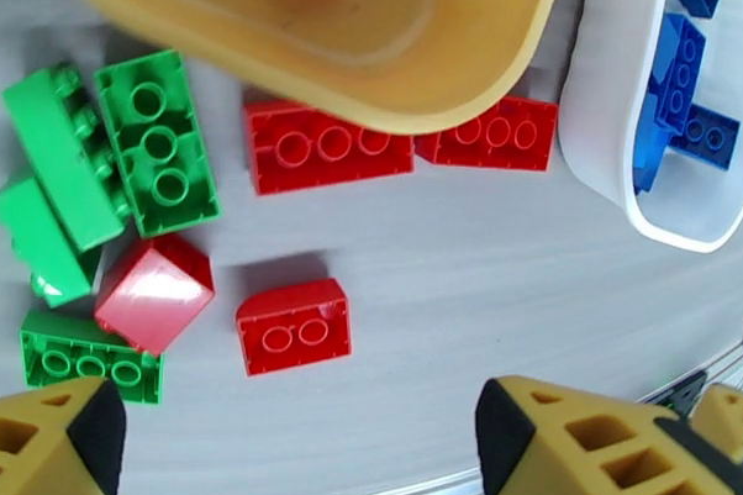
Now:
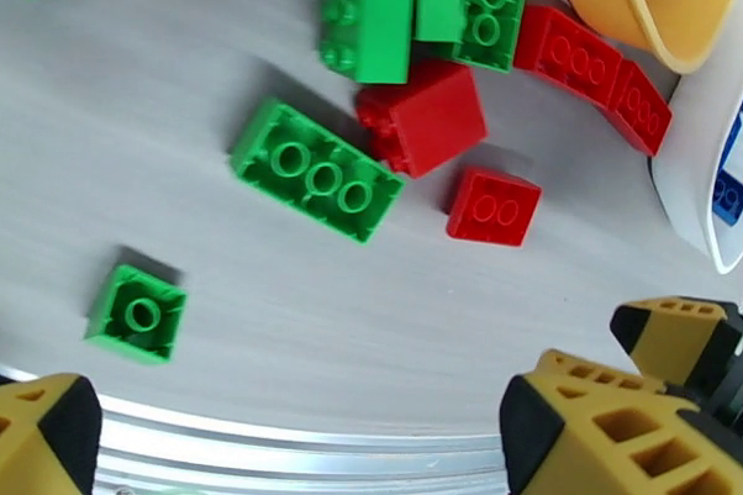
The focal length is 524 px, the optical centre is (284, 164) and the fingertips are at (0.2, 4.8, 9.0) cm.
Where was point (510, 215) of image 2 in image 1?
[318, 332]
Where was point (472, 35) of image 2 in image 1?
[155, 201]
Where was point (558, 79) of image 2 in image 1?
[306, 181]
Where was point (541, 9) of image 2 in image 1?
[244, 115]
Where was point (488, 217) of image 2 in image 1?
[287, 345]
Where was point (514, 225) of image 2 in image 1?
[329, 339]
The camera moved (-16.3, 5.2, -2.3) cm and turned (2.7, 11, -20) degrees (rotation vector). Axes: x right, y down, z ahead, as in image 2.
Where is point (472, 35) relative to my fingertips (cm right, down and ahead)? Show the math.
In image 1: (155, 201)
Lens distortion: small
With the camera's turn undone = (155, 201) rotated by (-2.7, -11, 20) degrees = (33, 161)
Disparity in x = 33 - 472 = -439 px
Pixels from centre = 33 - 284 = -251 px
Depth = (focal length * move right - pixels from centre * move ahead) / disparity = (524 * (-16.3) - (-251) * (-2.3)) / (-439) = (-8541.2 - 577.3) / (-439) = -9118.5 / (-439) = 20.8 cm
Right of the camera: about 8.0 cm
Down from the camera: about -5.5 cm
Offset = (right, down, depth) - fingertips = (8.0, -5.5, 20.8) - (0.2, 4.8, 9.0) = (7.8, -10.3, 11.8) cm
Between the fingers? no
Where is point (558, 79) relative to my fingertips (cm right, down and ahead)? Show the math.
In image 1: (306, 181)
Lens distortion: too large to triangulate
Estimated depth: about 22.1 cm
Right of the camera: about 13.1 cm
Down from the camera: about -4.0 cm
Offset = (right, down, depth) - fingertips = (13.1, -4.0, 22.1) - (0.2, 4.8, 9.0) = (12.9, -8.8, 13.1) cm
Between the fingers? no
